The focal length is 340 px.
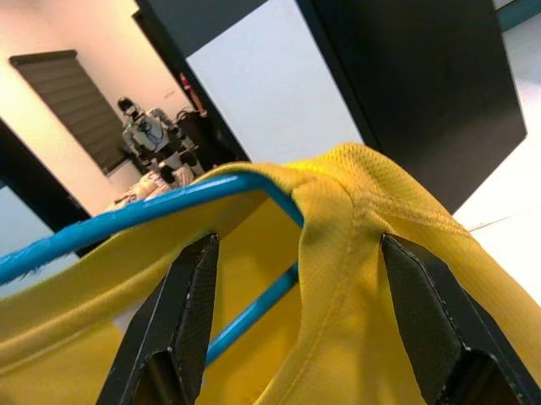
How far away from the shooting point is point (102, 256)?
4.28 inches

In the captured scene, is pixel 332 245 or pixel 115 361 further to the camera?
pixel 332 245

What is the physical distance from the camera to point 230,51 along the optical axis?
902mm

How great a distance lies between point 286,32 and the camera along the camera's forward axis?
87.8 cm

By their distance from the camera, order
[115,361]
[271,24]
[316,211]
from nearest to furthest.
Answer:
[115,361]
[316,211]
[271,24]

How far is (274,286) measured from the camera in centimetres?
11.0

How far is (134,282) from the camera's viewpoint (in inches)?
4.19

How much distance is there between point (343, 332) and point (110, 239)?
0.074m

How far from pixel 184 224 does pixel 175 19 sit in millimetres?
944

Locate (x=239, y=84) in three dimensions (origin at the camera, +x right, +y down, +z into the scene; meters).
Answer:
(-0.079, -0.309, 0.932)

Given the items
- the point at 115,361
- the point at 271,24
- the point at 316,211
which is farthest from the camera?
the point at 271,24

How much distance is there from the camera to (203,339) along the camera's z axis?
3.27 inches

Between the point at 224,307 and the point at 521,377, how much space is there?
0.081 meters

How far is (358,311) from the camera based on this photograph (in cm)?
10.0

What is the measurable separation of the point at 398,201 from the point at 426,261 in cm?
3.1

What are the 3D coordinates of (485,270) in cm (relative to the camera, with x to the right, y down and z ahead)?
(7.1, 2.4, 11.2)

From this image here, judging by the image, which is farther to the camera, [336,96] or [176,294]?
[336,96]

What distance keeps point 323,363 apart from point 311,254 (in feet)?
0.120

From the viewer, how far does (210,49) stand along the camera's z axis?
2.965 ft

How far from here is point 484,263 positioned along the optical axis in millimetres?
114

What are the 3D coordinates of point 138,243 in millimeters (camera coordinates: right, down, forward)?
(-40, 14, 106)

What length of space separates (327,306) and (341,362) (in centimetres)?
2.0

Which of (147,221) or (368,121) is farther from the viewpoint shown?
(368,121)
